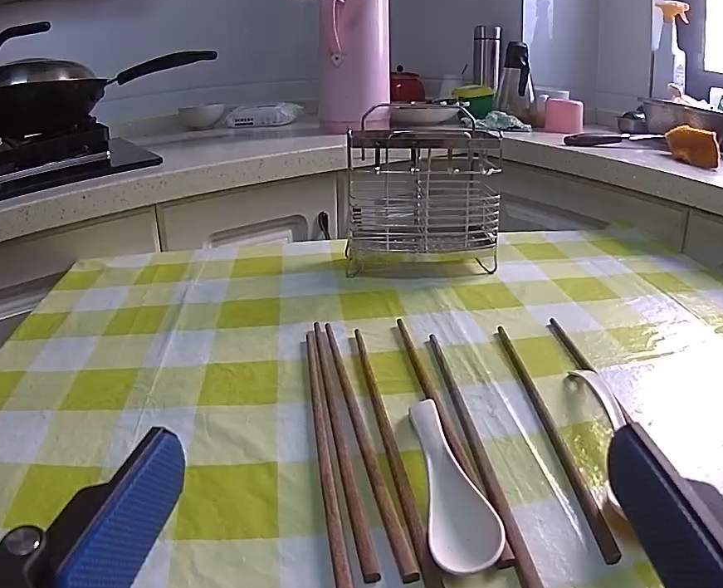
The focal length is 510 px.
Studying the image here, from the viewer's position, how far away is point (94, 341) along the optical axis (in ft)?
1.38

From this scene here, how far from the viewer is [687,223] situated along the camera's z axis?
633 mm

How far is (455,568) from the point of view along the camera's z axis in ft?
0.66

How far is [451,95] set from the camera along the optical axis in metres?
1.14

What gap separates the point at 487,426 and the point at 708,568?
0.26m

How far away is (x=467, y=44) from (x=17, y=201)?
105.3cm

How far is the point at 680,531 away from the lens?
74 mm

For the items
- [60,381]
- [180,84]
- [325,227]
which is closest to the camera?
[60,381]

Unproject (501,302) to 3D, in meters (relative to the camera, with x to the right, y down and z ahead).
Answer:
(0.135, 0.009, 0.481)

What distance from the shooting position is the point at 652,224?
2.247 ft

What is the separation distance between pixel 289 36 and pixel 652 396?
126.6cm

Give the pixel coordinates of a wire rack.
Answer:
(422, 203)

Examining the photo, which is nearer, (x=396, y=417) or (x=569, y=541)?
(x=569, y=541)

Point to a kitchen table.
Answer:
(8,405)

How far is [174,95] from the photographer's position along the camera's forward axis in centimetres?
114.3

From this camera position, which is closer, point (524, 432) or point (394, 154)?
point (524, 432)

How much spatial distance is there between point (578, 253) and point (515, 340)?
0.25 metres

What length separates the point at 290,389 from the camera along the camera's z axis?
14.15 inches

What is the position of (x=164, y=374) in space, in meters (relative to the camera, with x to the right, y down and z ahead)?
(-0.153, 0.062, 0.374)
